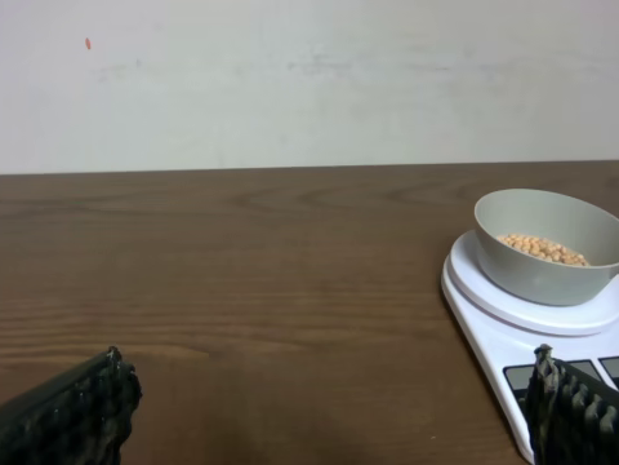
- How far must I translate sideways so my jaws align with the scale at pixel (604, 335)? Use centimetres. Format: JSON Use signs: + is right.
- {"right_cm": 20.1}
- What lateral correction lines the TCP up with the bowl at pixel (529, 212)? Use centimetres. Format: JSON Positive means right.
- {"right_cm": 17.6}
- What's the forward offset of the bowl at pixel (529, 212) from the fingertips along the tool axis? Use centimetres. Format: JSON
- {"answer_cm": 27.8}
